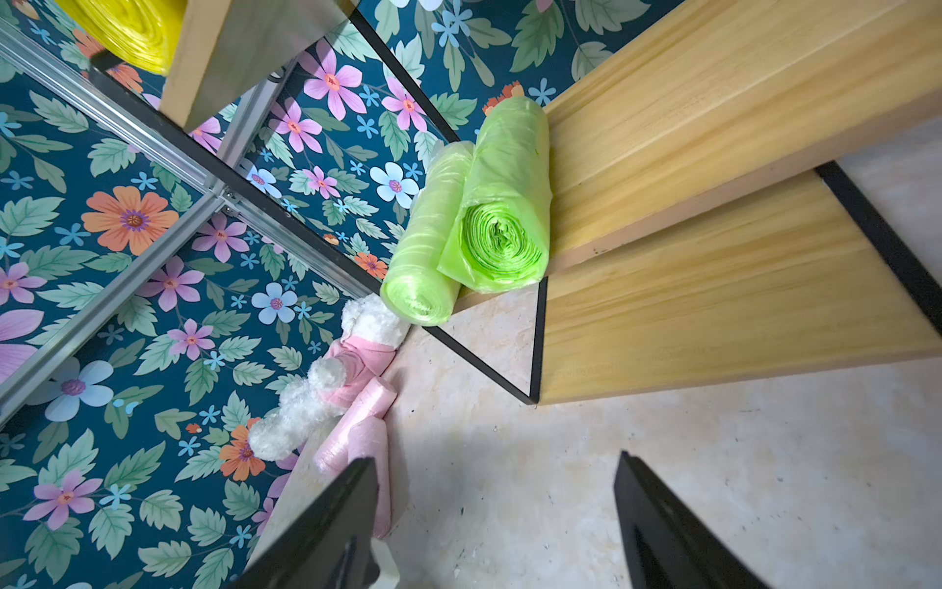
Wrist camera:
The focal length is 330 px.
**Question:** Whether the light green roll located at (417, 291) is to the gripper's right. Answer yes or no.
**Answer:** no

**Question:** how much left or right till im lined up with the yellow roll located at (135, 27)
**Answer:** left 14.6 centimeters

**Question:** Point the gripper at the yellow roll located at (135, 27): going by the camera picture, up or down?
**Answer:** up

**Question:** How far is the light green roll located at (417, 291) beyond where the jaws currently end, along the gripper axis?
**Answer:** approximately 11.6 centimeters

